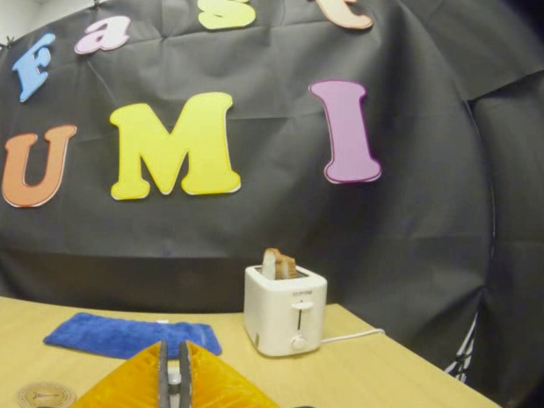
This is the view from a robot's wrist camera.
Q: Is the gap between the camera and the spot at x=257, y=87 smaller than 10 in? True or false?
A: False
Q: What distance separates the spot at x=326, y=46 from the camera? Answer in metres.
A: Estimated at 0.741 m.
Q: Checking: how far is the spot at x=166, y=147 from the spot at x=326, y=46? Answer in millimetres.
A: Looks like 590 mm.
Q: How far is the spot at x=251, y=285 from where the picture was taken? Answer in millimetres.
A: The depth is 580 mm.
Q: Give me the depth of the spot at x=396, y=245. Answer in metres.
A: Depth: 0.716 m.
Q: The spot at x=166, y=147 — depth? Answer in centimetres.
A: Around 71.0 cm.
